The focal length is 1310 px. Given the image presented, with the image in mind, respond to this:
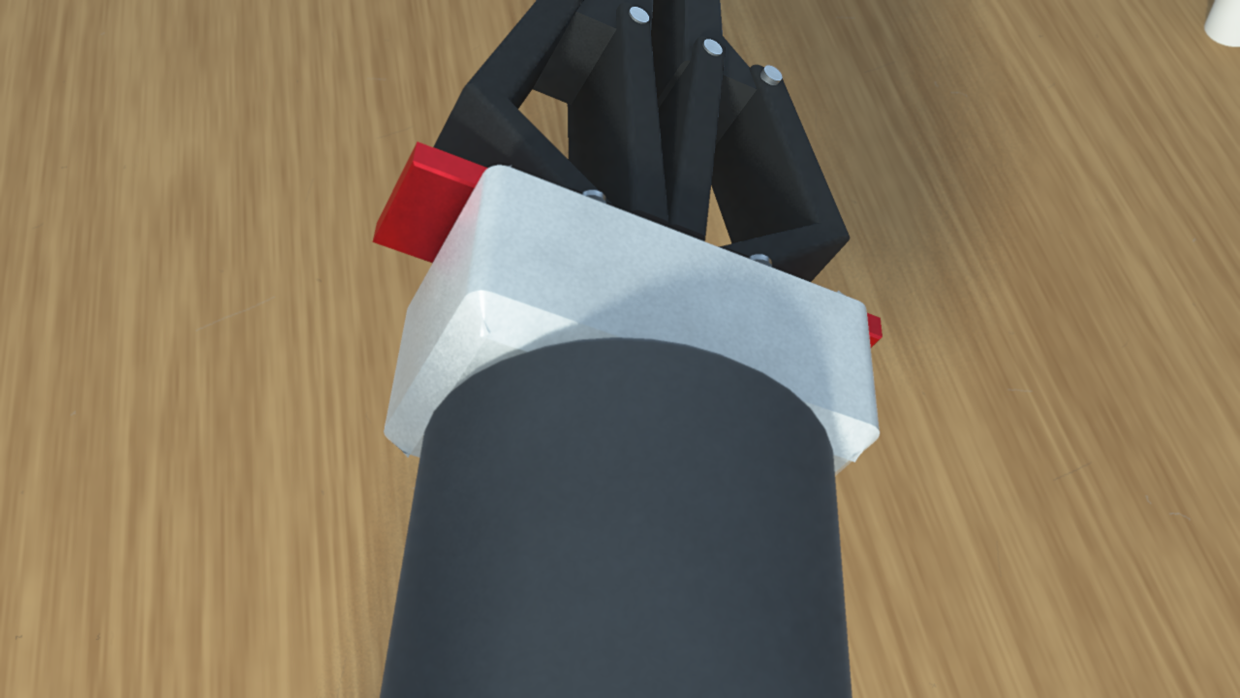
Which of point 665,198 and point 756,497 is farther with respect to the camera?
point 665,198

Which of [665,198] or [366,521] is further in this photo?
[366,521]

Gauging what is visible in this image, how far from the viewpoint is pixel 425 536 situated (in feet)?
0.626

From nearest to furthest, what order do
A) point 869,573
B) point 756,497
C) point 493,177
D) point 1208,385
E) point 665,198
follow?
point 756,497 → point 493,177 → point 665,198 → point 869,573 → point 1208,385

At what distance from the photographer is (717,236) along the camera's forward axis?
2.162 feet

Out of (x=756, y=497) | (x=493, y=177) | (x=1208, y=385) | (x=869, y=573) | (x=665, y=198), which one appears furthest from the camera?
(x=1208, y=385)

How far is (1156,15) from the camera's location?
0.763 m

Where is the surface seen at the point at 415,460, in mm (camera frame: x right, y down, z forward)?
(-91, 49, 578)

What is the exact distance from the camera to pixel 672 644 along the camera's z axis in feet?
0.540

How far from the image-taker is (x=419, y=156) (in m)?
0.227

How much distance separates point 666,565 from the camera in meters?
0.172

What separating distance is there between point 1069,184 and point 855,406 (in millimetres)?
505

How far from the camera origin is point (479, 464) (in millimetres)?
189

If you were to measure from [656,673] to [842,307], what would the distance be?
0.096 meters

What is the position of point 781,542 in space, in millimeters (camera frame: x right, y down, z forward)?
(23, 27, 183)

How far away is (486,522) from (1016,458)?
44.1 cm

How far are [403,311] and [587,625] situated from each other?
18.84 inches

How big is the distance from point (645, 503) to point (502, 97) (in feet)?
0.318

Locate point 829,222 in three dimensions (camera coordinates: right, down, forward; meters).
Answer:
(0.043, -0.026, 0.266)

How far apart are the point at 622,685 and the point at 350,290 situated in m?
0.501

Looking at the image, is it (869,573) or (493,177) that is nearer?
(493,177)

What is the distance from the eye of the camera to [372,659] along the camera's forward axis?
52.1cm

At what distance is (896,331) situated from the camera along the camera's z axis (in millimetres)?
621
